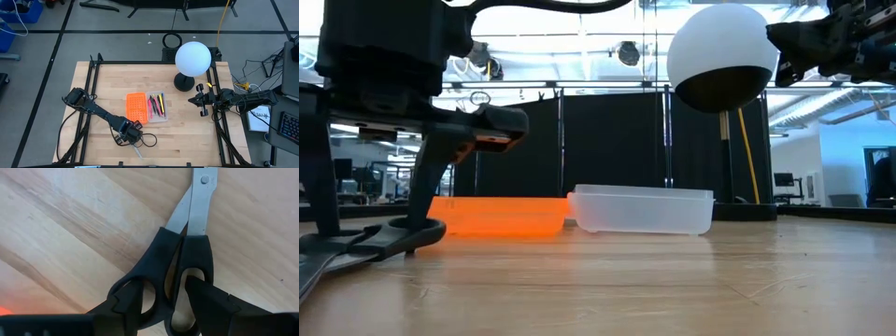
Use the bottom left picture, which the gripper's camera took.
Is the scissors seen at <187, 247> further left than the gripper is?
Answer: no
